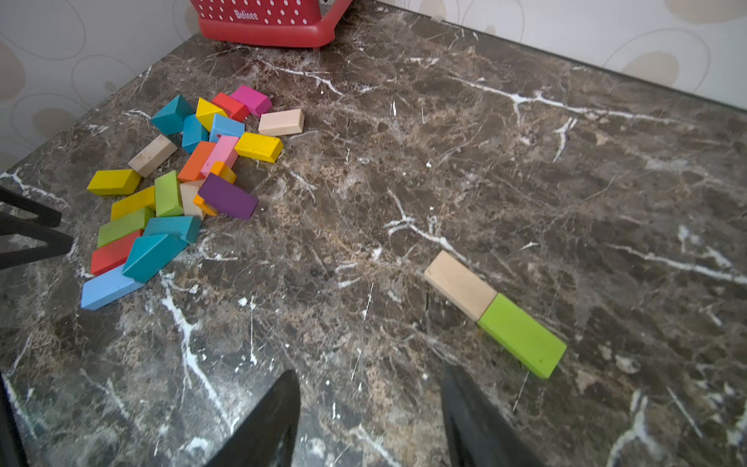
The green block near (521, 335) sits 213 mm from the camera.
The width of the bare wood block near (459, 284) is 32 mm.
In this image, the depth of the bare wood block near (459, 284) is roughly 237 mm.
